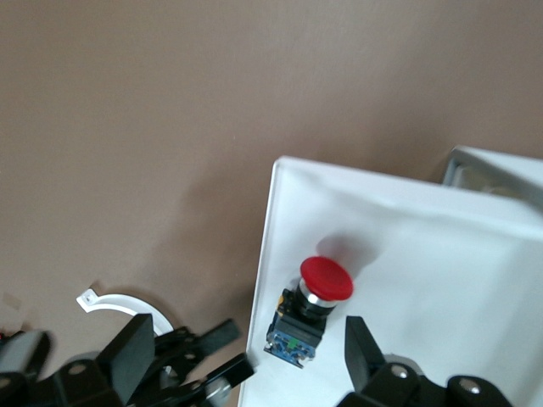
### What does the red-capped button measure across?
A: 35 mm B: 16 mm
A

